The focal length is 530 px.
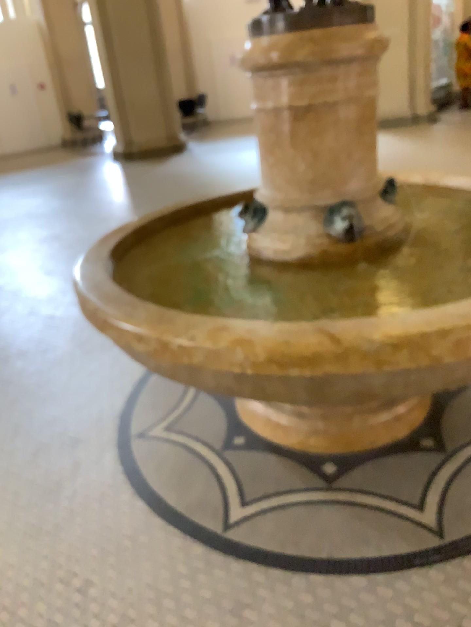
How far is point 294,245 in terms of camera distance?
6.37 feet

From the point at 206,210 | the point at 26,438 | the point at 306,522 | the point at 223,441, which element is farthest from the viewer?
the point at 206,210

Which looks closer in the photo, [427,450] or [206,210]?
[427,450]

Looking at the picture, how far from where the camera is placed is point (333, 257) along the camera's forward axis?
1.92m

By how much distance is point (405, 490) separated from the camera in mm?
1889

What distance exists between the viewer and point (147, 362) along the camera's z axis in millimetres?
1581

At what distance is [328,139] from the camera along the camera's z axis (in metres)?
1.83

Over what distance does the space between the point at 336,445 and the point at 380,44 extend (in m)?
1.46

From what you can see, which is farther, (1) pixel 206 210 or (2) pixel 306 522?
(1) pixel 206 210

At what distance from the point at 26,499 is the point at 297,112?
1.76 meters

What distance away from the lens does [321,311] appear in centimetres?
181

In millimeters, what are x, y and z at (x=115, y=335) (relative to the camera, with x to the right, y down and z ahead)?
(-362, 72, 1599)

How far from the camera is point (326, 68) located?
172cm

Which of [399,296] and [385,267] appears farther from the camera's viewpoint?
[385,267]

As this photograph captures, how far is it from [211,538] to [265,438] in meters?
0.53

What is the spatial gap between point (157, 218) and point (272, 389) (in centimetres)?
143

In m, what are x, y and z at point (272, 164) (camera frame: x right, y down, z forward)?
(0.13, -0.54, 1.94)

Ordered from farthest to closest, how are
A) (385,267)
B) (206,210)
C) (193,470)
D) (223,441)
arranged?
(206,210) > (223,441) > (193,470) > (385,267)

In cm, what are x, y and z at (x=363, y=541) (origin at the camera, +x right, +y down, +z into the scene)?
(41, 74, 172)

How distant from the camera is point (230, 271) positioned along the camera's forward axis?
227 cm

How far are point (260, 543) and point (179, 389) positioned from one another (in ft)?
3.48

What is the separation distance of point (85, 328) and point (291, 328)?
2440mm

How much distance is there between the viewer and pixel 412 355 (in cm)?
131
